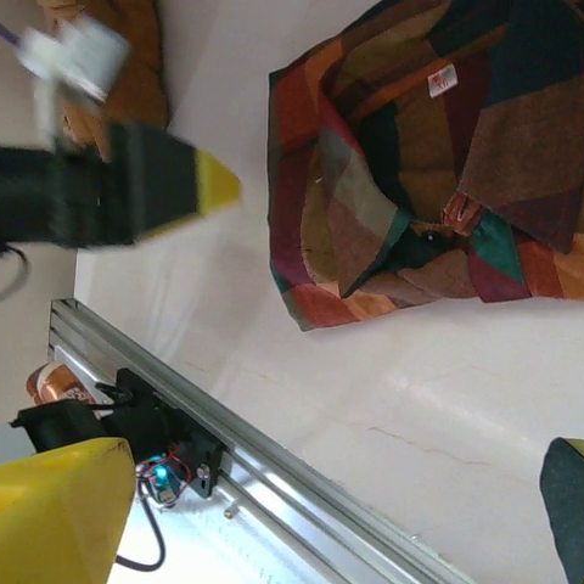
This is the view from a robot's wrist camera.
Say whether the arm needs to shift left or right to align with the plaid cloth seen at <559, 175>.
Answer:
right
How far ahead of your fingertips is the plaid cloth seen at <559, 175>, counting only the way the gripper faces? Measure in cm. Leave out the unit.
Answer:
16.1
